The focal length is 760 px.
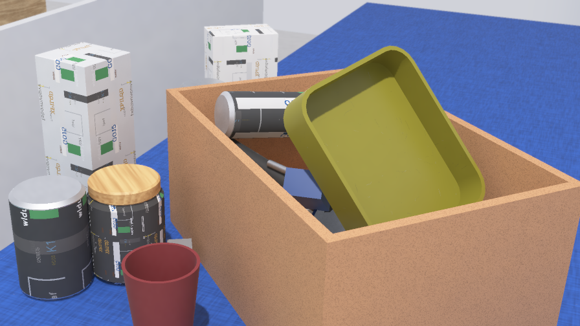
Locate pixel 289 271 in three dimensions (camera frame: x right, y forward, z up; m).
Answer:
(-0.001, 0.627, -0.090)

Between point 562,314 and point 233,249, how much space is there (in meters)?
0.344

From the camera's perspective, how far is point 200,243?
83.6 centimetres

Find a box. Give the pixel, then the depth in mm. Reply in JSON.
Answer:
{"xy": [85, 109], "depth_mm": 819}

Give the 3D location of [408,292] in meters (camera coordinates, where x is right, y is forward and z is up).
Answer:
(0.096, 0.614, -0.105)

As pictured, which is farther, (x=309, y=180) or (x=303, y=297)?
(x=309, y=180)

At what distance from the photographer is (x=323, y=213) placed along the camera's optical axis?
0.777 m

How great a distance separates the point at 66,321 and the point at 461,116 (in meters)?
0.809

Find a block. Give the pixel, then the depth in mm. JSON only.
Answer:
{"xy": [305, 189], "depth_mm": 702}

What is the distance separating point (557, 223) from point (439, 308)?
0.131 metres

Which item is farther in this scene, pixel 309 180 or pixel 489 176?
pixel 489 176

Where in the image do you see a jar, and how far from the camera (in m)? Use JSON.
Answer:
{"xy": [123, 215], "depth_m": 0.760}

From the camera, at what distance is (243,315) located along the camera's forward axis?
0.746 meters

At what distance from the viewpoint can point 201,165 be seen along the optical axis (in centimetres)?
79.1

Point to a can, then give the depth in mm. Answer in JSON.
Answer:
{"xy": [51, 237], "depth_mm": 737}

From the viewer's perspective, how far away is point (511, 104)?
1.382 metres

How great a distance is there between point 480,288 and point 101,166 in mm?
442

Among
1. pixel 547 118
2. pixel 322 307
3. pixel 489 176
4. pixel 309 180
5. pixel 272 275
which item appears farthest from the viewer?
pixel 547 118

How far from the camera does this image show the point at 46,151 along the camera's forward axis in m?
0.876

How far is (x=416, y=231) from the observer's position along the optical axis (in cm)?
59.2

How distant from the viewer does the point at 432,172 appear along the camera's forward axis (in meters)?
0.761
